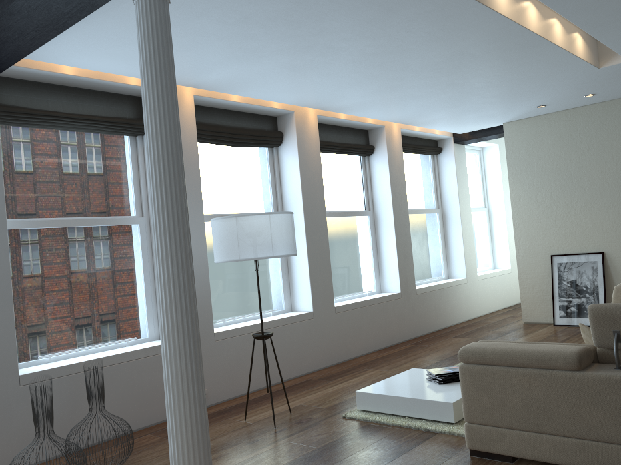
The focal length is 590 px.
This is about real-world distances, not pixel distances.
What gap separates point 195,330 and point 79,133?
331 cm

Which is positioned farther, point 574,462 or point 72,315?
point 72,315

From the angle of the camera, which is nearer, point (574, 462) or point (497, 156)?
point (574, 462)

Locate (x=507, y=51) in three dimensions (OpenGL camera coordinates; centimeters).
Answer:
(175, 161, -528)

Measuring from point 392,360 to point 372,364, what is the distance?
0.28 m

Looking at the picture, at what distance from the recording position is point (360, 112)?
720 centimetres

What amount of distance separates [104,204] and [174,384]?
10.5 ft

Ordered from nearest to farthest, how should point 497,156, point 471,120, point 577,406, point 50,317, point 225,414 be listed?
point 577,406, point 50,317, point 225,414, point 471,120, point 497,156

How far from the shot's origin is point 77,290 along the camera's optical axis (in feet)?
16.6

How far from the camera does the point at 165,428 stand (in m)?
5.00

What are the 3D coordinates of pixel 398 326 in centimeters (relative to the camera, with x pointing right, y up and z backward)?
(120, -128, -805)

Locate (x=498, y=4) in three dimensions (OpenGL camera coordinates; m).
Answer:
(1.37, 1.67, -4.33)

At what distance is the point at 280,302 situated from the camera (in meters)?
6.88

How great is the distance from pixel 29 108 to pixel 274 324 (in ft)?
10.3

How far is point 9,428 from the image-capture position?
425 cm

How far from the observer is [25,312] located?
472cm

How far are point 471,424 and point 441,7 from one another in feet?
9.20

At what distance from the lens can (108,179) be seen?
5410 mm

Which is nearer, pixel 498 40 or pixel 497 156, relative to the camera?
pixel 498 40

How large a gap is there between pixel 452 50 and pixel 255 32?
72.6 inches

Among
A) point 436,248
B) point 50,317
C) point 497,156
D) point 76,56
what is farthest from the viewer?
point 497,156

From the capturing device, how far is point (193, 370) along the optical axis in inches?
102

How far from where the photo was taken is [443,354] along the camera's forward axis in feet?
23.0
